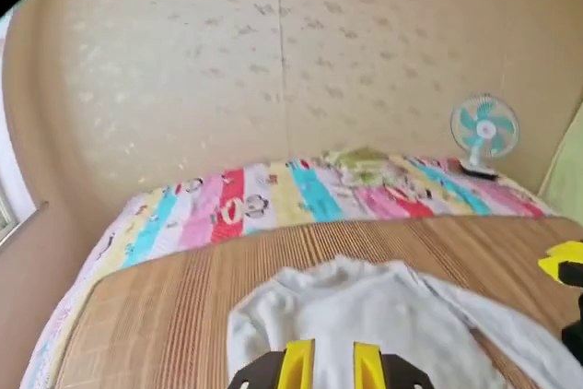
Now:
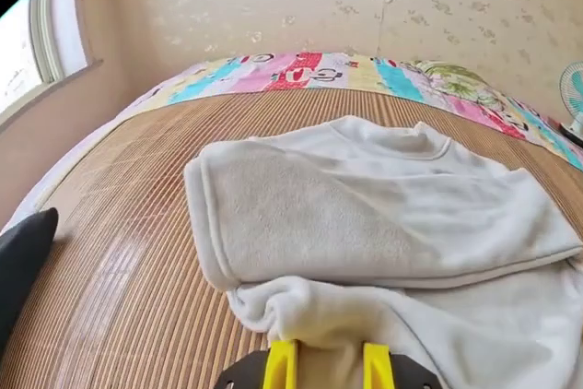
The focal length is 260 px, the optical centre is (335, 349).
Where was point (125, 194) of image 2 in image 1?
[144, 380]
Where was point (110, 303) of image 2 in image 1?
out of view
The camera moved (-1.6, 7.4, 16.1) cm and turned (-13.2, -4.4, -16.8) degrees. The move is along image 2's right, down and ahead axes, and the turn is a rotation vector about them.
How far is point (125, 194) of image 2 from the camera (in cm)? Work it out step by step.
Match in image 1: (144, 380)
Lens distortion: too large to triangulate
Depth: about 24.0 cm
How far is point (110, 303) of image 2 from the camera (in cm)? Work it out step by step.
Match in image 1: out of view, so can't triangulate
Depth: about 17.7 cm
